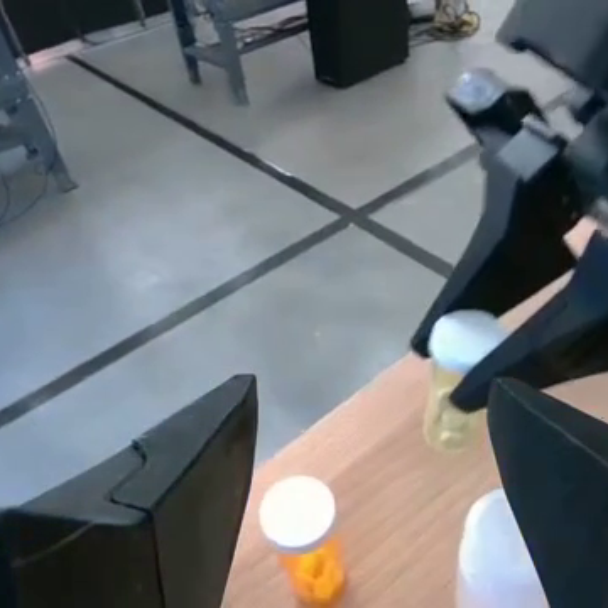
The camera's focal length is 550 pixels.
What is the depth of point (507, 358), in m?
0.184
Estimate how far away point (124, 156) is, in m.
2.905
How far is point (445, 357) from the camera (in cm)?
19.8
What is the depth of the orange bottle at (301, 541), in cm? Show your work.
Real span ~ 2.2 cm
Opposite edges: (273, 546), (335, 537)
Span in the image = sqrt((335 - 273)**2 + (546 - 537)**2) = 63 px
Depth = focal length * real span / span in the image = 550 * 2.2 / 63 = 19.2 cm
